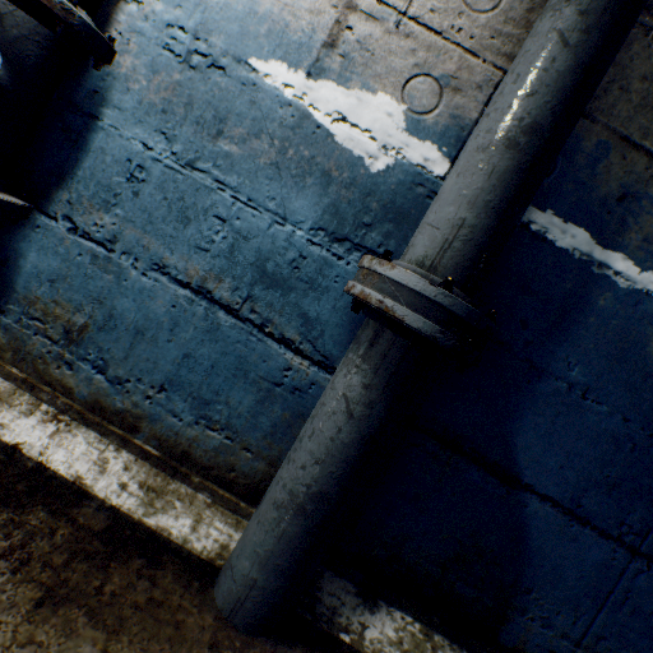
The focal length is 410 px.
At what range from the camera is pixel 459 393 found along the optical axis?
45.2 inches

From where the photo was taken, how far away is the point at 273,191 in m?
1.16

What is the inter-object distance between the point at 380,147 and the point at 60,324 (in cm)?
106

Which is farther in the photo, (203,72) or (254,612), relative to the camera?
(203,72)

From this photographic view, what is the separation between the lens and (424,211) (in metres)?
1.13

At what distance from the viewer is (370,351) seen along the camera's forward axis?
0.99 metres

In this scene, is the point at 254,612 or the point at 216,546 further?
the point at 216,546

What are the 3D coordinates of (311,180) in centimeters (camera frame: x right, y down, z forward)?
(-4, -42, 115)

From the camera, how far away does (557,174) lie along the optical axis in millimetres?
1097

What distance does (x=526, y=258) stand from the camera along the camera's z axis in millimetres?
1115

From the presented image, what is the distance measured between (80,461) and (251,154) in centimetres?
98

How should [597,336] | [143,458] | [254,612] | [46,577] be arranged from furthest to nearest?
[143,458]
[597,336]
[254,612]
[46,577]

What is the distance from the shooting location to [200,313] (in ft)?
3.93

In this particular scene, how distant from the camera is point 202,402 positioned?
1.21m

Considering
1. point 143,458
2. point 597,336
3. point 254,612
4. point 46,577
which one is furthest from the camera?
point 143,458

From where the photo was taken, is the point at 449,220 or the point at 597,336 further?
the point at 597,336

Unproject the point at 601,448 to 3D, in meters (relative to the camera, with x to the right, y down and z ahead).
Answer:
(0.78, 0.34, 1.12)

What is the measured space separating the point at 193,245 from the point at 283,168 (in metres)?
0.34

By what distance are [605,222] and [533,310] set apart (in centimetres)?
31

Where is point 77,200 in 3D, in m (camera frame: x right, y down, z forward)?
(-0.72, -0.37, 1.21)

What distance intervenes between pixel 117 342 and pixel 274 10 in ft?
3.44

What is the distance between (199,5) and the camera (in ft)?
3.79

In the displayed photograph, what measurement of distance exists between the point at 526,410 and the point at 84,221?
138cm
